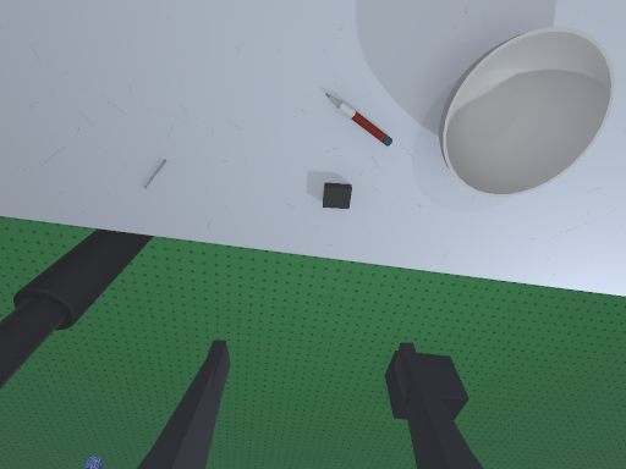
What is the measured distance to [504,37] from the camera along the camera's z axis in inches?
11.70

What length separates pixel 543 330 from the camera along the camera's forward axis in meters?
1.38

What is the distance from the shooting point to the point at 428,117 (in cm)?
33.6

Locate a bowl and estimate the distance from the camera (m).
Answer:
[526, 111], 0.326 m

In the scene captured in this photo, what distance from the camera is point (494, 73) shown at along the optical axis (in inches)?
12.11

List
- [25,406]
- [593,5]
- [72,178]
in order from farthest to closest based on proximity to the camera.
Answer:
[25,406] → [72,178] → [593,5]

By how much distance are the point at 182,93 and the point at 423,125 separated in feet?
0.88

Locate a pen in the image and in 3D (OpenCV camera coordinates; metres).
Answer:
[361,121], at (0.053, -0.124, 0.330)

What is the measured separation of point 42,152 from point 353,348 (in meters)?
1.38

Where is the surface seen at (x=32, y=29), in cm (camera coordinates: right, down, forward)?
(-27.8, -20.3, 29.8)

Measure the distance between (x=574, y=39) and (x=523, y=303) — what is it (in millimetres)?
1337

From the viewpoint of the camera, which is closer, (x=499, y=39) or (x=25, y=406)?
(x=499, y=39)

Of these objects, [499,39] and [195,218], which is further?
[195,218]

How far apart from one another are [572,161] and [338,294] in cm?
105.3

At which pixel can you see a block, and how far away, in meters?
(336,196), 0.368 meters

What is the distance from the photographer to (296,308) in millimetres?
1327

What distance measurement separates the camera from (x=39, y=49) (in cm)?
30.6

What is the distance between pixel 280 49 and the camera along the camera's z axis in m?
0.30

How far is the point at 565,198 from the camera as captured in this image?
0.38 m

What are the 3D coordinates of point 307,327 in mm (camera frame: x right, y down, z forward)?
(-25, 431, 1389)
